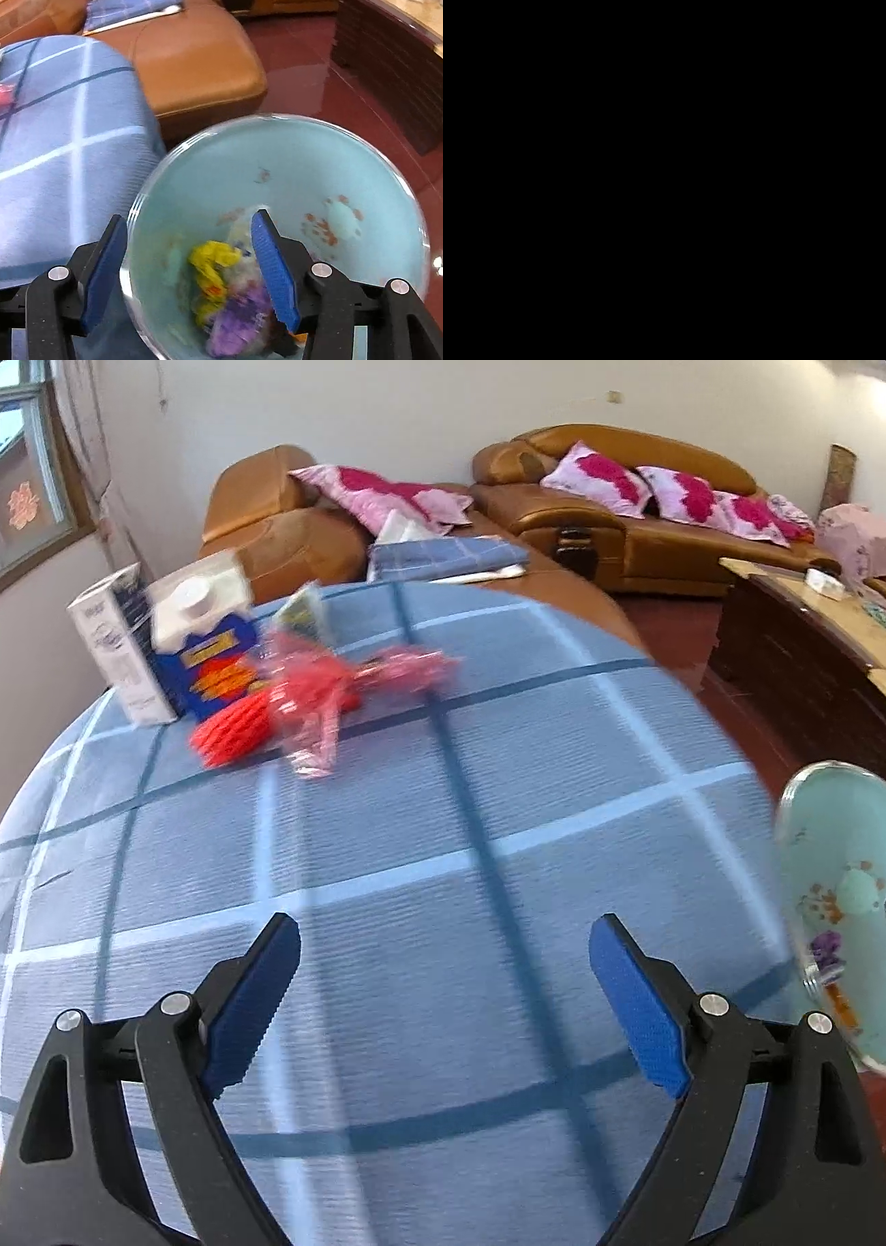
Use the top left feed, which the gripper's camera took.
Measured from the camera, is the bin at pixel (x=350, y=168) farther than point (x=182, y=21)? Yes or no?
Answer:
No.
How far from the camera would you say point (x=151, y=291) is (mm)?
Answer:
190 millimeters.
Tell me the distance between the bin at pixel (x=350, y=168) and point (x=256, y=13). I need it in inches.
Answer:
67.3 inches.
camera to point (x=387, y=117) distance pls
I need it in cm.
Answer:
109.9 centimeters.
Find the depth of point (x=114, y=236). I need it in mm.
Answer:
100 millimeters.
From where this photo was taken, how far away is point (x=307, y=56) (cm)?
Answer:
140.5 centimeters.
